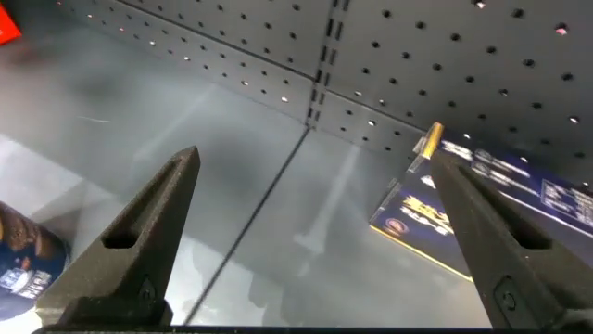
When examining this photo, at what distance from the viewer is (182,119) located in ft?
1.049

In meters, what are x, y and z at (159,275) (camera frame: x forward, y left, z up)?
(0.084, 0.038, -0.030)

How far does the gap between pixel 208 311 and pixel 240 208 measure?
0.278 ft

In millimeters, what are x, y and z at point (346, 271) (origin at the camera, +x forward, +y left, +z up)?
(247, -42, -85)

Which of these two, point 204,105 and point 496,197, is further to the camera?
point 204,105

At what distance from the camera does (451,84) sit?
227mm

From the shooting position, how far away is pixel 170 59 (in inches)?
14.25

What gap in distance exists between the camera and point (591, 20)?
0.167 m

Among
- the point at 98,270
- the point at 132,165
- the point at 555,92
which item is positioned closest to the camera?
the point at 98,270

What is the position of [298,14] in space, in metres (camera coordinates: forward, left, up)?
(0.251, -0.004, 0.127)

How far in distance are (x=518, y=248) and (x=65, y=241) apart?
0.296 meters

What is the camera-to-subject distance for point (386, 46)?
23.0cm

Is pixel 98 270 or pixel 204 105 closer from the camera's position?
pixel 98 270

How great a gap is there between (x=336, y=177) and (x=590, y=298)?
0.231 m

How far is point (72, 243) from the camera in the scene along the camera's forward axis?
0.796 ft

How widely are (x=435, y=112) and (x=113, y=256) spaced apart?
248 mm

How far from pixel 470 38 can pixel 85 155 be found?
1.125 feet

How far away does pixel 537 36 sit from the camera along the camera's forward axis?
182 millimetres

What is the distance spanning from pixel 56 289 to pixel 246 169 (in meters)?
0.227

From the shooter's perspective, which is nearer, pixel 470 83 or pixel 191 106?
pixel 470 83

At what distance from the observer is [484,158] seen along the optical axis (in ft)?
0.610

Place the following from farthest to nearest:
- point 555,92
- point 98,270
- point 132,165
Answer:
point 132,165 > point 555,92 > point 98,270

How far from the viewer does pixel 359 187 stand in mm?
288
